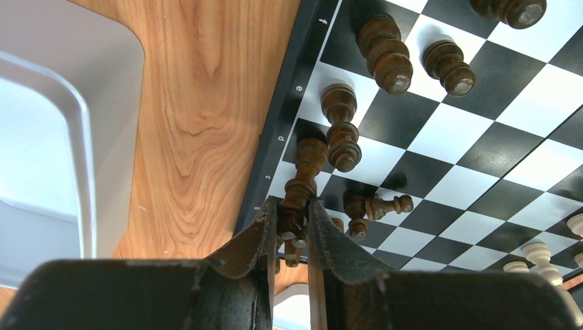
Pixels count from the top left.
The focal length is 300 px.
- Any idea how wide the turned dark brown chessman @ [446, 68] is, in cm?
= 1.3
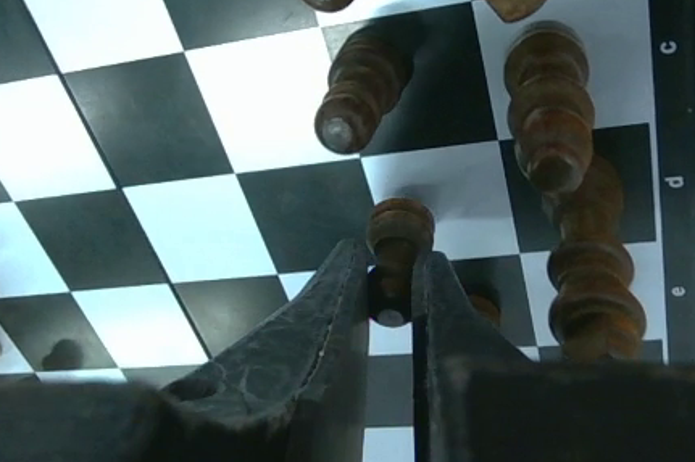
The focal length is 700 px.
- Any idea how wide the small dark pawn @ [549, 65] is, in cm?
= 1.4
